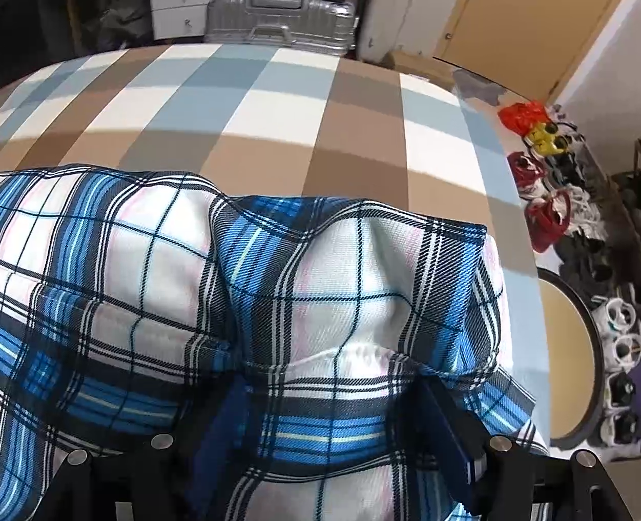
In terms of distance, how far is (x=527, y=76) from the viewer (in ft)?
4.201

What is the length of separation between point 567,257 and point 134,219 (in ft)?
3.393

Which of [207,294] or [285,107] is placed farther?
[285,107]

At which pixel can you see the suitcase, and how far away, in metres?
(281, 25), 0.736 metres

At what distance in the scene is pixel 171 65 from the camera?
224mm

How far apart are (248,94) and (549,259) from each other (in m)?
0.906

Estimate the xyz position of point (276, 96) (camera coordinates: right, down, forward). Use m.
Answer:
(-0.033, -0.121, 0.209)

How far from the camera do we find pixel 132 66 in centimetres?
22.1

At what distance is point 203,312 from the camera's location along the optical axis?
0.103 metres

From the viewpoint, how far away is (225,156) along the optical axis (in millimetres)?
170

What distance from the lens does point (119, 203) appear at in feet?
0.336

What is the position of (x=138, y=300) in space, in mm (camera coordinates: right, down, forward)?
(-66, 13, 100)

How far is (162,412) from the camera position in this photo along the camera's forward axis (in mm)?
95

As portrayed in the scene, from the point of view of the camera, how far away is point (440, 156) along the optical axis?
202 millimetres

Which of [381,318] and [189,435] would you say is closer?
[189,435]

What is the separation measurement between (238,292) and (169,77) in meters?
0.226

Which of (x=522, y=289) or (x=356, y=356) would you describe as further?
(x=522, y=289)

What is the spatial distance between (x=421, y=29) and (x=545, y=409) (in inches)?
46.11
